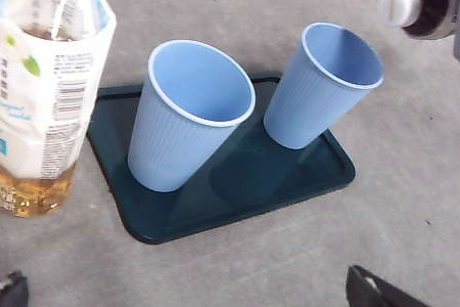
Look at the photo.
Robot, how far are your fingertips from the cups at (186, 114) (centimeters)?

About 19.7 cm.

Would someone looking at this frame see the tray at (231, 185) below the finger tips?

No.

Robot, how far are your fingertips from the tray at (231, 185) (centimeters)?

About 31.5 cm.

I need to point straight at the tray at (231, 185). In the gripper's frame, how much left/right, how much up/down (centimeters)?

3.9 cm right, 9.5 cm down.

